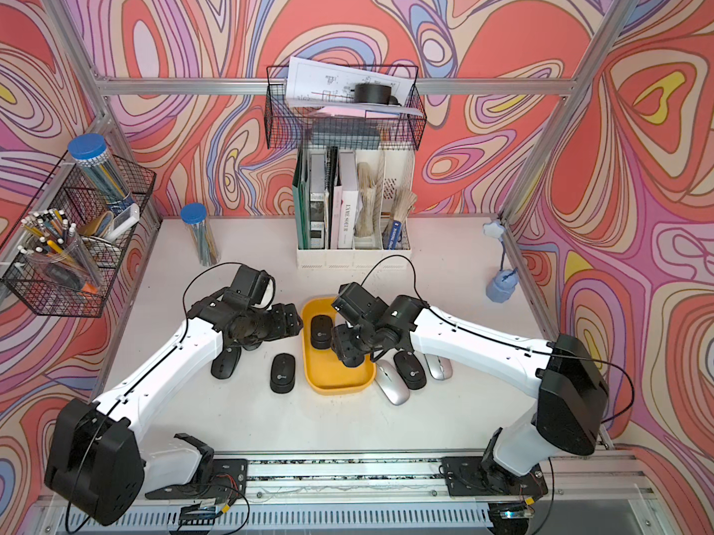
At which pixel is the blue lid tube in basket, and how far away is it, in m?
(90, 152), 0.706 m
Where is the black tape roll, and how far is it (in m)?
(364, 94), 0.840 m
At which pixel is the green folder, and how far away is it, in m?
(301, 188), 0.883 m
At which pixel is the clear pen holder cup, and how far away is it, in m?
(48, 236), 0.609 m
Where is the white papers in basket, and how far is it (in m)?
(308, 81), 0.869 m
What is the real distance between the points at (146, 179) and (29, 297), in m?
0.351
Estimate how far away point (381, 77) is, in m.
0.877
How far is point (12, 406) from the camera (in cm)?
67.7
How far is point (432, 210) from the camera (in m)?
1.252
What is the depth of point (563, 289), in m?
0.989
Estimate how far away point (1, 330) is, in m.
0.658
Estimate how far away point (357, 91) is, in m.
0.849
